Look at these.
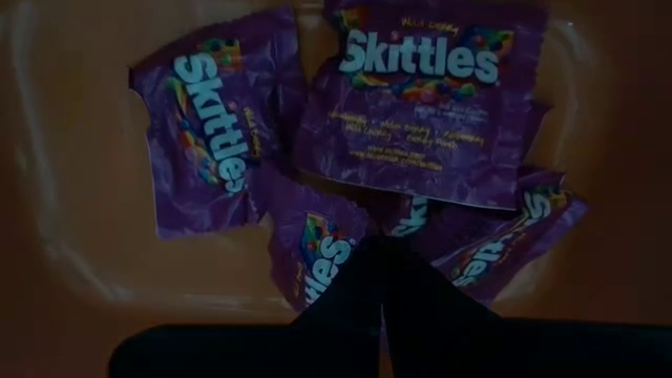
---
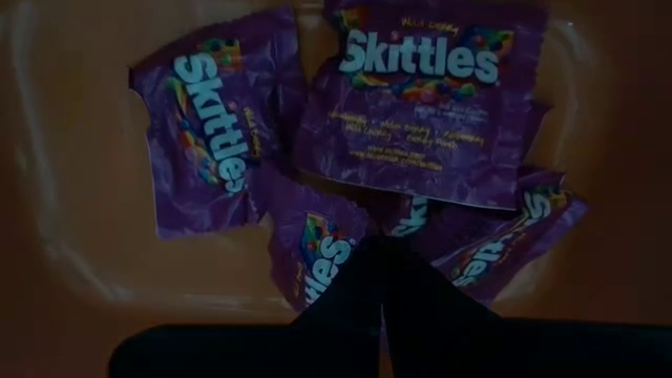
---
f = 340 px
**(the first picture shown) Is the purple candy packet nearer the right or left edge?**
left

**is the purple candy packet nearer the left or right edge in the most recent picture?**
left

